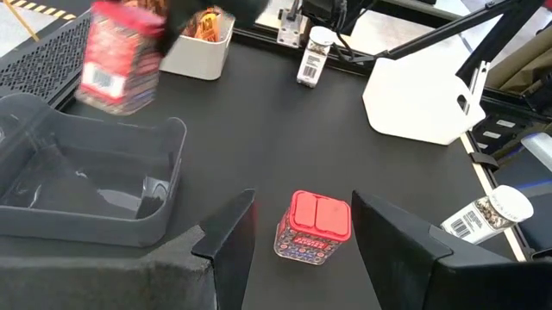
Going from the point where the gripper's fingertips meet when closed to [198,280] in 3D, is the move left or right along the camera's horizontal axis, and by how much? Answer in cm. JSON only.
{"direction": "left", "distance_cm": 2.5}

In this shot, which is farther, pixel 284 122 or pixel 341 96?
pixel 341 96

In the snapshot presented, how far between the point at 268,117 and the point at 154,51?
274mm

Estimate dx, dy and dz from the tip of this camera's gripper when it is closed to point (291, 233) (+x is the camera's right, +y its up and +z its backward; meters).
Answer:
(0.004, -0.061, -0.184)

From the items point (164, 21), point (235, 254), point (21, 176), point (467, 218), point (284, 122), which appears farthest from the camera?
point (284, 122)

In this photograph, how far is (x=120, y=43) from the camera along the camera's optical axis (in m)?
0.216

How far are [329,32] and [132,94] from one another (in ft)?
1.305

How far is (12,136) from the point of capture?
307 mm

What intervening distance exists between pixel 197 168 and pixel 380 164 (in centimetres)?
30.3

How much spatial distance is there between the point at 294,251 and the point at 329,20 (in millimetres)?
485

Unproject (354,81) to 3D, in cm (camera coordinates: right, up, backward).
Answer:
(17.1, 17.3, -62.9)

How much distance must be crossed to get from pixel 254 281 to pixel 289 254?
5.0 cm

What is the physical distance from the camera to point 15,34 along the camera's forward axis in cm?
170.7

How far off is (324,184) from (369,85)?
257 millimetres

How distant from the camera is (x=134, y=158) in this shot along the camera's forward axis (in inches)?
14.56

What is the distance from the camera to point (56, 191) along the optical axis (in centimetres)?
32.7

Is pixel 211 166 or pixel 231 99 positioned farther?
pixel 231 99

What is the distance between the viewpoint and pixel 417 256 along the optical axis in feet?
0.208

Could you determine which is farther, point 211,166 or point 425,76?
point 425,76

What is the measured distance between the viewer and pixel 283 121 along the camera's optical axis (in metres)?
0.493

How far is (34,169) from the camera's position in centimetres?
33.9

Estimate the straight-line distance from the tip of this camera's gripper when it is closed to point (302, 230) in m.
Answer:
0.181

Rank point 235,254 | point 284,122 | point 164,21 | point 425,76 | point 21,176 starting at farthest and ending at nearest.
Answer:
point 425,76 → point 284,122 → point 21,176 → point 164,21 → point 235,254

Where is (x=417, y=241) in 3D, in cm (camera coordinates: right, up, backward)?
(3.2, -2.0, -6.5)

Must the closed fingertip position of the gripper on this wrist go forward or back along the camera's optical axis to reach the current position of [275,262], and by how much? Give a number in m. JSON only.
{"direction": "forward", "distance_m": 0.224}

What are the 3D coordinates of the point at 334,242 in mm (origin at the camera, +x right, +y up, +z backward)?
(58, -89, -292)

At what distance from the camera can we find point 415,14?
2.937 ft
